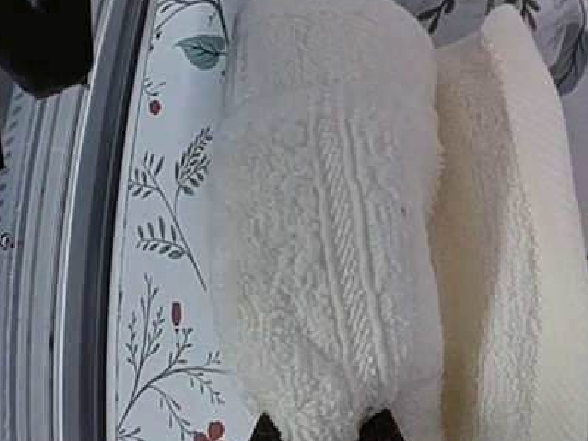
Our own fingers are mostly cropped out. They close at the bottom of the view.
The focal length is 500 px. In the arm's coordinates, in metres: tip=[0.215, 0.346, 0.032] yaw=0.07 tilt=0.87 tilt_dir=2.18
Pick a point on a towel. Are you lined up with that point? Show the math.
Towel: pixel (506, 244)
Spot straight below the gripper: (327, 430)
Error right in the image ≈ 0.036 m
Error up in the image ≈ 0.037 m
Image right, in the arm's axes = (cos(yaw), sin(yaw)) = (cos(0.07), sin(0.07)) = (0.998, 0.070)
Image up, in the arm's axes = (-sin(yaw), cos(yaw)) = (-0.070, 0.998)
Move = error right × image right + error up × image up = 0.036 × (0.998, 0.070) + 0.037 × (-0.070, 0.998) = (0.033, 0.039) m
Goal = tip + move = (0.215, 0.346) + (0.033, 0.039) = (0.248, 0.385) m
Distance to move = √(0.033² + 0.039²) = 0.051 m
Lined up (within 0.02 m)? 0.051 ≥ 0.02, so no
